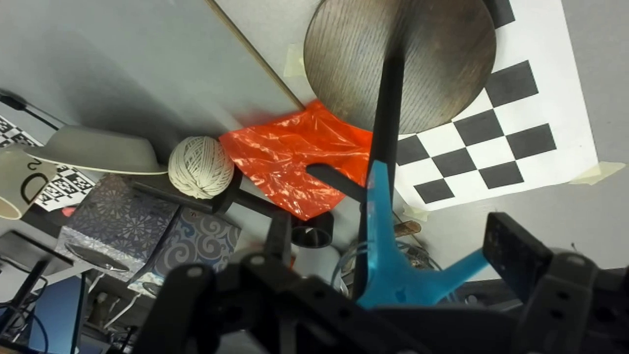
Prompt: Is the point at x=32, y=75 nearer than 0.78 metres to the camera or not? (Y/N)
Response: Y.

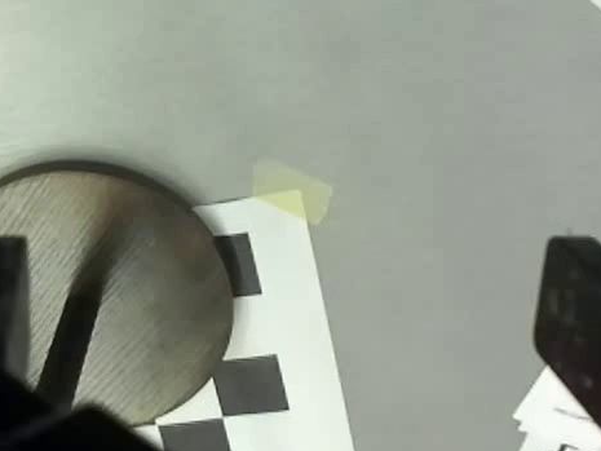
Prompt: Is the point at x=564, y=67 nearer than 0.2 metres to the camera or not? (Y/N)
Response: N.

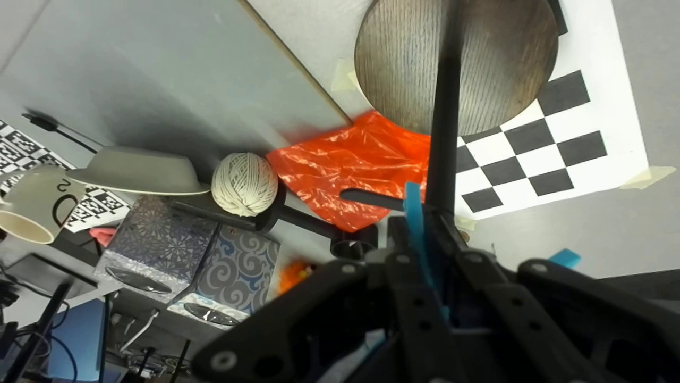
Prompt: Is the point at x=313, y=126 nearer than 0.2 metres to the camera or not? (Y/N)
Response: N.

